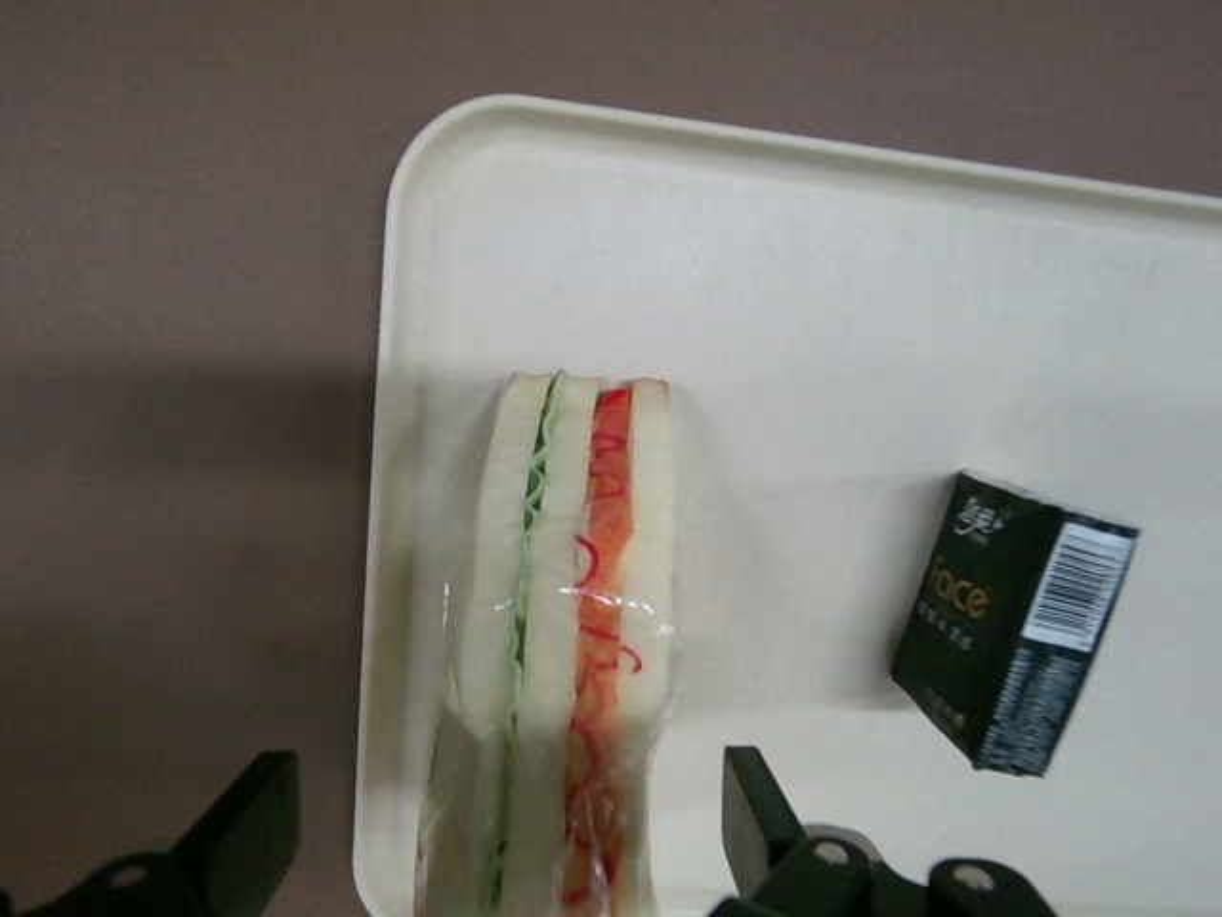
please estimate depth for the sandwich
Report lengths in mm. Return JSON.
=> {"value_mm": 157}
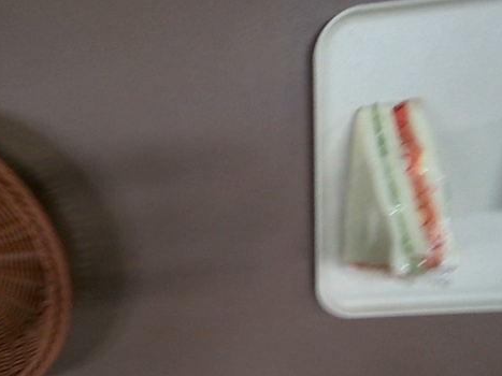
please estimate depth for the sandwich
Report lengths in mm. Return JSON.
=> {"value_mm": 303}
